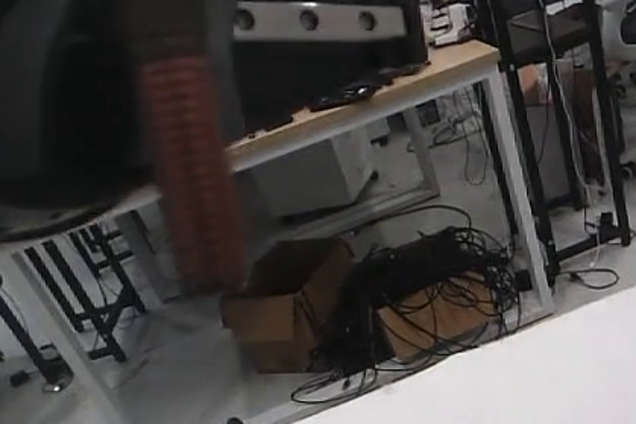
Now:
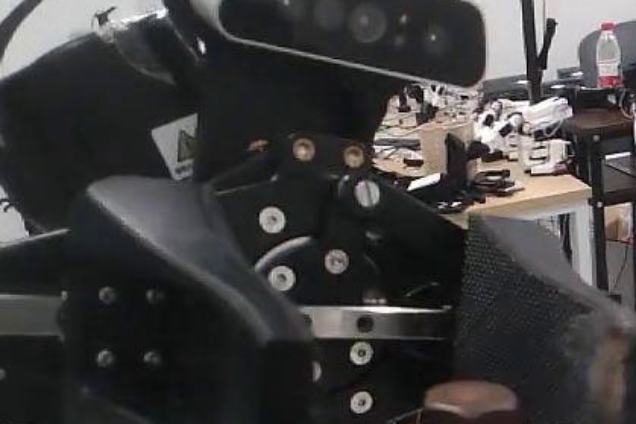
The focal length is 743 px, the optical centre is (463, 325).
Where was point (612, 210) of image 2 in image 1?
[527, 73]
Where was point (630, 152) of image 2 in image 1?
[535, 9]
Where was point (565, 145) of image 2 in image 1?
[465, 8]
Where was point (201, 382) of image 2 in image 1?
out of view
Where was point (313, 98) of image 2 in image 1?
out of view
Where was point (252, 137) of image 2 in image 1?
out of view
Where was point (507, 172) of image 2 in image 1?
hidden
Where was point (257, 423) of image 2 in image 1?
moved
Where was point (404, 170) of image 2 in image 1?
hidden
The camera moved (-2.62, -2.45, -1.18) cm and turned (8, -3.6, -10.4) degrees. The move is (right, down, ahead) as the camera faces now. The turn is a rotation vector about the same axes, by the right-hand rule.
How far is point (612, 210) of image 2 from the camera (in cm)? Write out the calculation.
Match in image 1: (527, 73)
Lens distortion: small
Corrected for the turn = (527, 73) rotated by (-8, 3.6, 10.4) degrees = (605, 201)
Parallax in y = 201 - 210 = -9 px, too small to triangulate
Depth: about 249.3 cm
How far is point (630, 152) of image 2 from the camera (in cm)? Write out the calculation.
Match in image 1: (535, 9)
Lens distortion: small
Corrected for the turn = (535, 9) rotated by (-8, 3.6, 10.4) degrees = (623, 144)
Parallax in y = 144 - 152 = -8 px, too small to triangulate
Depth: about 210.6 cm
